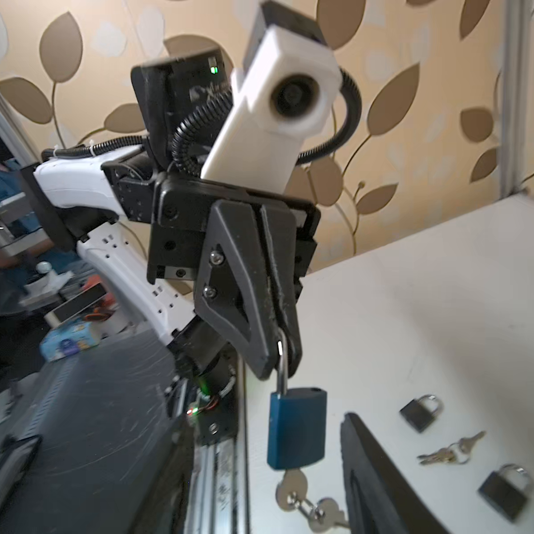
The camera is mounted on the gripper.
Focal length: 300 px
Q1. Suppose the key at pixel (326, 516) and the lock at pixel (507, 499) swapped spots. In the image, which side of the key at pixel (326, 516) would the lock then be on: right or left?
A1. left

Q2. Pushing the lock from its left side in the image, would it travel toward the edge or the middle of the photo?
A2. the edge

Q3. Would the lock lead if the key at pixel (326, 516) and the lock got reeled in toward the camera together?
A3. no

